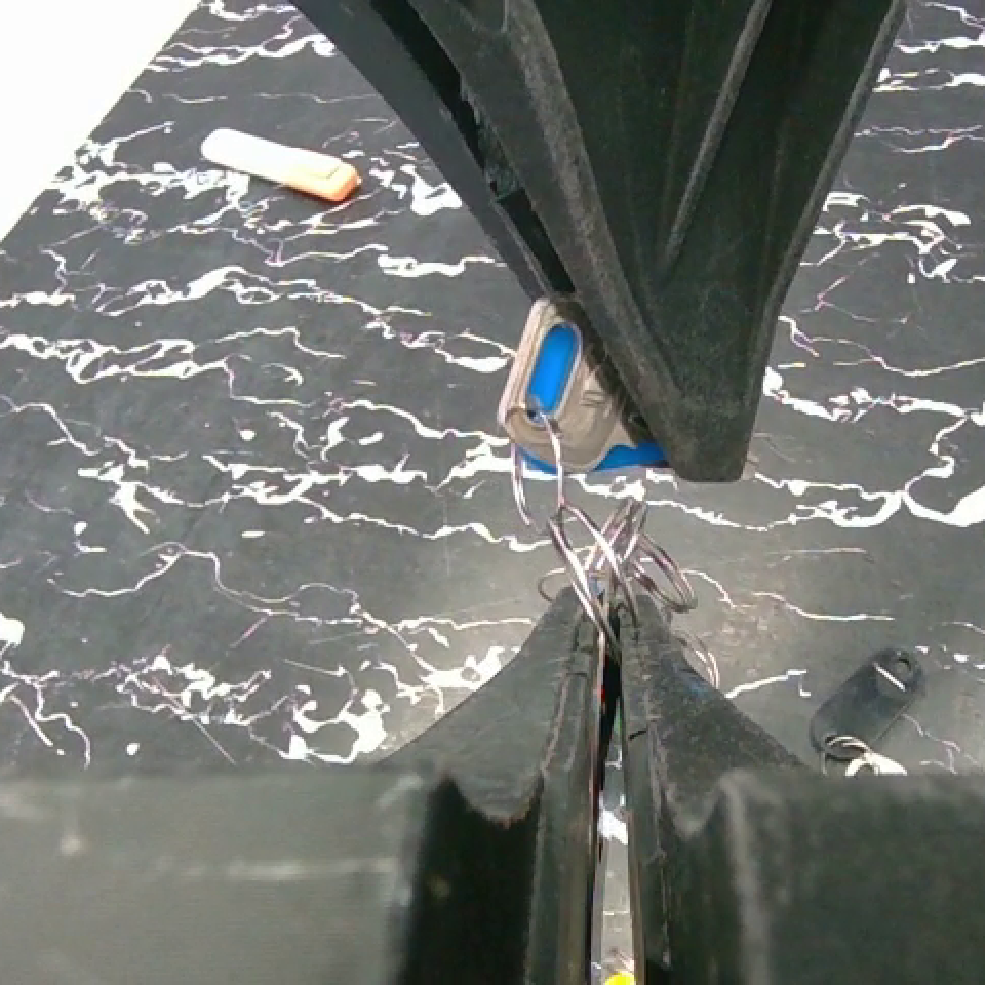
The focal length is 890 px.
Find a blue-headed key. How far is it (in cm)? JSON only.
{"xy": [563, 388], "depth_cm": 12.8}
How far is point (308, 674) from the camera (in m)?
0.363
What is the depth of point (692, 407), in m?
0.133
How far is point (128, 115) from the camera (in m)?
0.602
